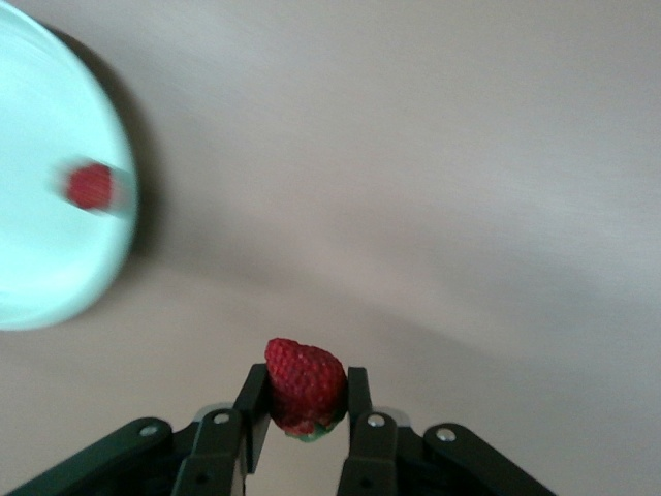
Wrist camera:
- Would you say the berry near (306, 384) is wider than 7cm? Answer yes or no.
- No.
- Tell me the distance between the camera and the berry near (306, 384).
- Roughly 13.9cm.
